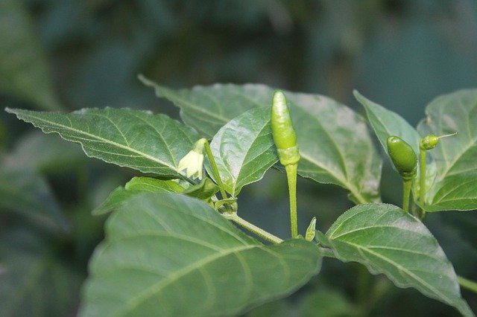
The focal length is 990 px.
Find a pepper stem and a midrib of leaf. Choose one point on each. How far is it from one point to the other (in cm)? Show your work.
Pepper stem: pixel (292, 197), depth ≈ 31.9 cm
Midrib of leaf: pixel (100, 139), depth ≈ 33.0 cm
Difference in the image plane ≈ 6.6 cm
Depth difference = 33.0 - 31.9 = 1.1 cm
Distance = √(difference in the image plane² + depth difference²) = √(6.6² + 1.1²) = 6.7 cm
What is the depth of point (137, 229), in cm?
26.6
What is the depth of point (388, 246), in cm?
30.9
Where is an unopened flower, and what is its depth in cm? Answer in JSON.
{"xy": [194, 161], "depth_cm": 32.1}
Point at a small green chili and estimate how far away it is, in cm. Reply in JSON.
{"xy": [287, 151], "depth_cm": 32.1}
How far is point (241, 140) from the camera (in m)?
0.34
